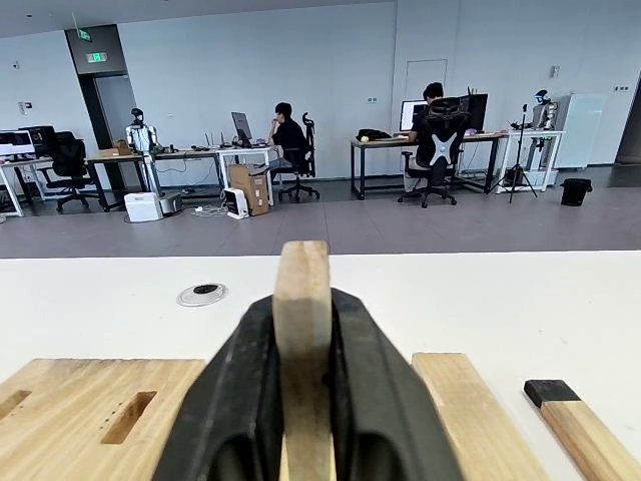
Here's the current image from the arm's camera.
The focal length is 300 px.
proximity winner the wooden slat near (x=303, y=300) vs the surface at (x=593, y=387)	the wooden slat near (x=303, y=300)
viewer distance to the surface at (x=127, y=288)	39 cm
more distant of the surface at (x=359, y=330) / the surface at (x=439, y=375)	the surface at (x=439, y=375)
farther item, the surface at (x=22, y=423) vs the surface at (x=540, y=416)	the surface at (x=540, y=416)
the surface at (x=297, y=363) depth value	7 cm
